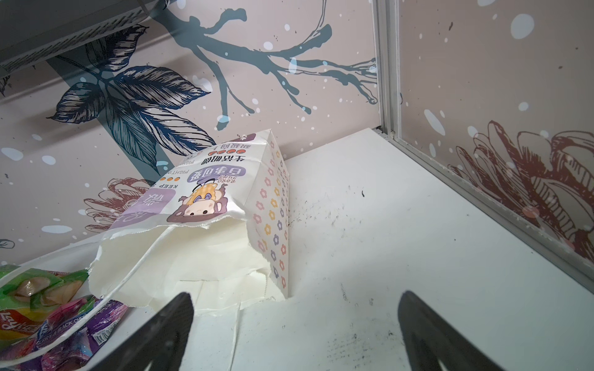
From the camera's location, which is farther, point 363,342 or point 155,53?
point 155,53

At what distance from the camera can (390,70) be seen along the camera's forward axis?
0.484 meters

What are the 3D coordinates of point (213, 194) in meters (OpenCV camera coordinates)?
(-0.107, 0.015, 0.270)

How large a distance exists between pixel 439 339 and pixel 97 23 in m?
0.445

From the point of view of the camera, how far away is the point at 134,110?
46.7cm

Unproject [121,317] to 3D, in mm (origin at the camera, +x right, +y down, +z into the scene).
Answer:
(-281, 204, 333)

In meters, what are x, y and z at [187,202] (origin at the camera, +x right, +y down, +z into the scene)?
(-0.144, 0.025, 0.276)

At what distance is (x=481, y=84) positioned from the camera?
293mm

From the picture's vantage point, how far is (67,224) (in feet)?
1.841

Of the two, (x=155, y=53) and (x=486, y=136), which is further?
(x=155, y=53)

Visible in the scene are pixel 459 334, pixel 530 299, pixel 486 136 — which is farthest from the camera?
pixel 486 136

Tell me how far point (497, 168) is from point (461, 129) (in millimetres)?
80

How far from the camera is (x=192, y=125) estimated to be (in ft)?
1.654

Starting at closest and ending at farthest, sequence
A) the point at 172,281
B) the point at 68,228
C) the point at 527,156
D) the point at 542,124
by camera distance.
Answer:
the point at 542,124
the point at 527,156
the point at 172,281
the point at 68,228

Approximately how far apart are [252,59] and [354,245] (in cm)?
41.4

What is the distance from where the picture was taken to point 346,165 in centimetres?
46.7

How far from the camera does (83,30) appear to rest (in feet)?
0.903

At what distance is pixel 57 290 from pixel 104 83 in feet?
1.270

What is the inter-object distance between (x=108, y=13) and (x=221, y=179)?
0.245 m

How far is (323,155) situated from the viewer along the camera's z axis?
0.525 metres

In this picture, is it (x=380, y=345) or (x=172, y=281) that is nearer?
(x=380, y=345)

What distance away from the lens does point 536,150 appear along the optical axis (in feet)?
0.847

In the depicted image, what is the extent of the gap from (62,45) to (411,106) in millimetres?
614
